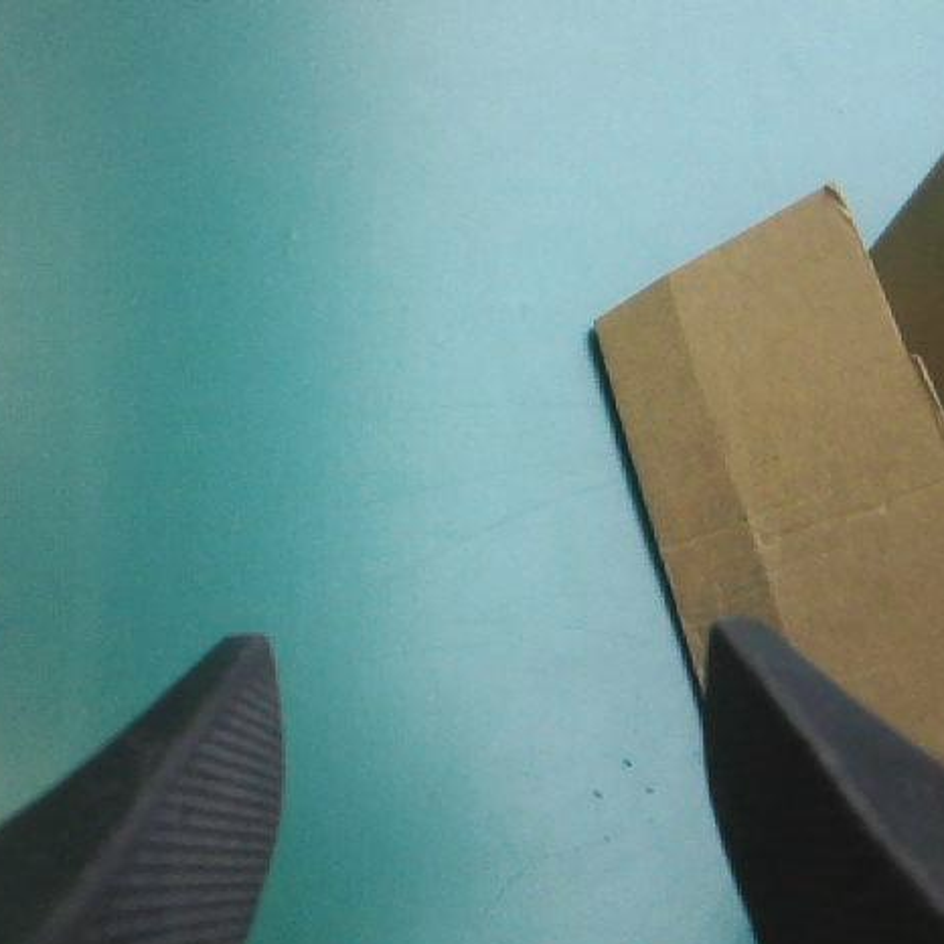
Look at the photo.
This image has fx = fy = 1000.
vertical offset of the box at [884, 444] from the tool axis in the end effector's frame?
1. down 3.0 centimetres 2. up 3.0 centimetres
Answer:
1. down 3.0 centimetres
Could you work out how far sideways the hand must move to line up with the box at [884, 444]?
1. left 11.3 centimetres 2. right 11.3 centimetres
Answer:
2. right 11.3 centimetres
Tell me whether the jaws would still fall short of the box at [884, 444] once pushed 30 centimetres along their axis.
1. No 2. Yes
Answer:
1. No
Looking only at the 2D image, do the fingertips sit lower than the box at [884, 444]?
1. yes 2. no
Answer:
1. yes
